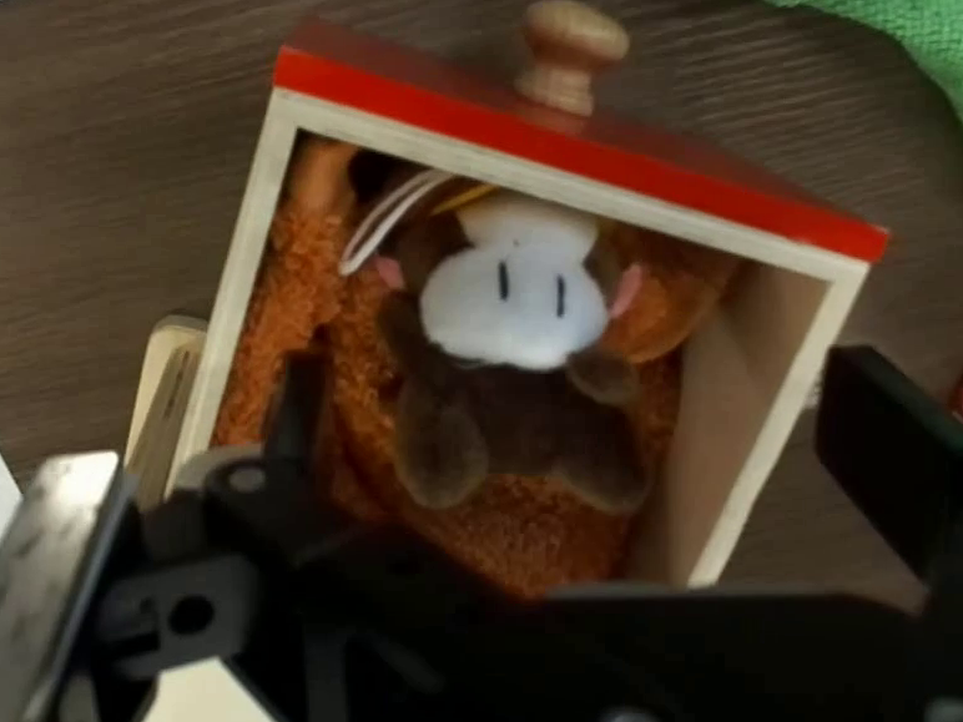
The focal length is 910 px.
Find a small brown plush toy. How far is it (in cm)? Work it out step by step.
Location: (505, 276)
Endpoints: (396, 358), (606, 351)
Size in pixels = √((606 - 396)² + (358 - 351)²) = 210 px
True size ≈ 4.1 cm
Depth = focal length × true size / size in pixels = 910 × 4.1 / 210 = 17.8 cm
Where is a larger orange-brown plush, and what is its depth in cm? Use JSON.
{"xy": [328, 307], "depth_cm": 18.7}
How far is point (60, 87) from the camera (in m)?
0.244
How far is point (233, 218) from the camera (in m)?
0.260
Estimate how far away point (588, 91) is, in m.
0.198
